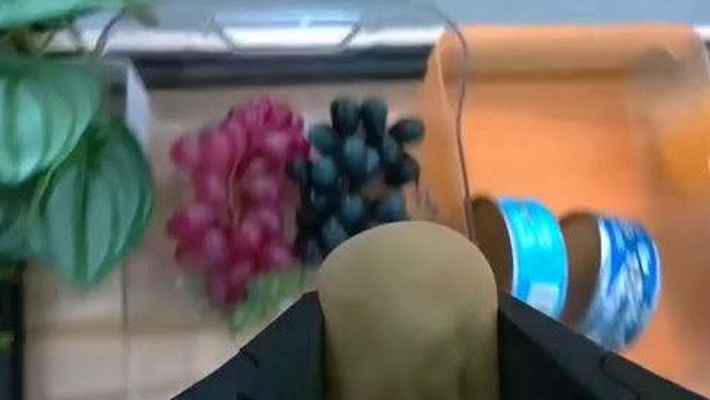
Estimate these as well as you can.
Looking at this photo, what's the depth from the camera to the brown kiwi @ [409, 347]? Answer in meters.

about 0.086 meters

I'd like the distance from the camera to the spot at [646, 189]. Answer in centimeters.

about 34.6 centimeters

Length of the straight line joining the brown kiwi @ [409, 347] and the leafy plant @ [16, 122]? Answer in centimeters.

about 16.6 centimeters

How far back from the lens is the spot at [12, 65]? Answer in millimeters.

about 178 millimeters

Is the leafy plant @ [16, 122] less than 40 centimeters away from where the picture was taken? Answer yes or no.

yes

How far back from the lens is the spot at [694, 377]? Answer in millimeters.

about 318 millimeters

